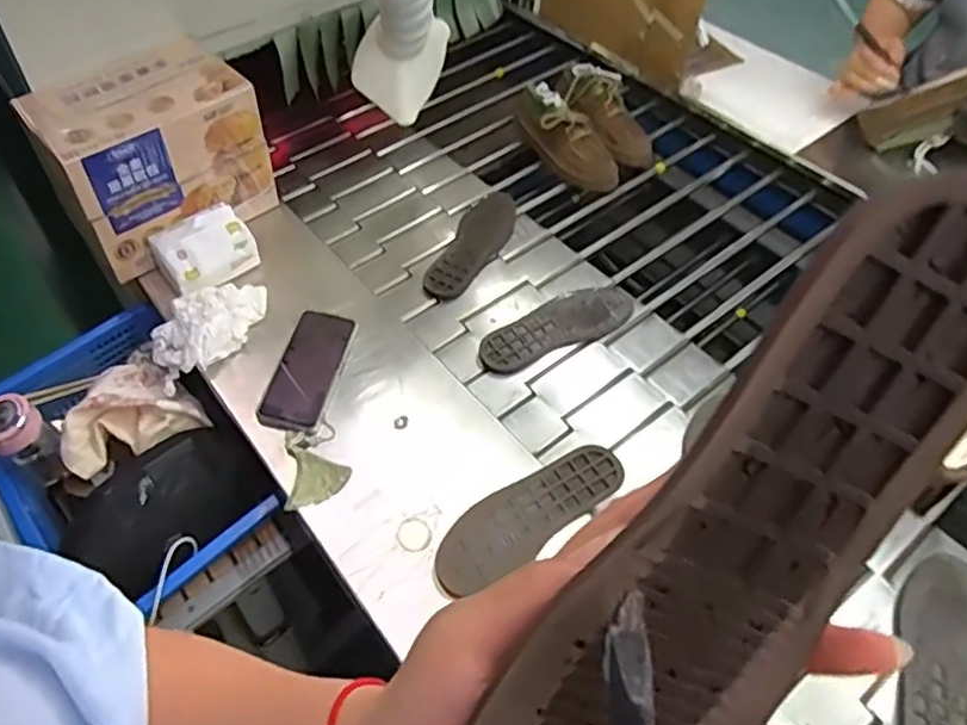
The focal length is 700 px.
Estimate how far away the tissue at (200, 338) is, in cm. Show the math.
Opposite edges: (147, 349), (267, 305)
Real span parallel to the image plane ~ 16.6 cm
Span in the image = sqrt((267 - 147)**2 + (349 - 305)**2) = 128 px
Depth = focal length * real span / span in the image = 700 * 16.6 / 128 = 90.8 cm
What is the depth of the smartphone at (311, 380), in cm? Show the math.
Opposite edges: (327, 312), (283, 431)
Real span parallel to the image plane ~ 15.8 cm
Span in the image = sqrt((327 - 283)**2 + (431 - 312)**2) = 127 px
Depth = focal length * real span / span in the image = 700 * 15.8 / 127 = 87.1 cm
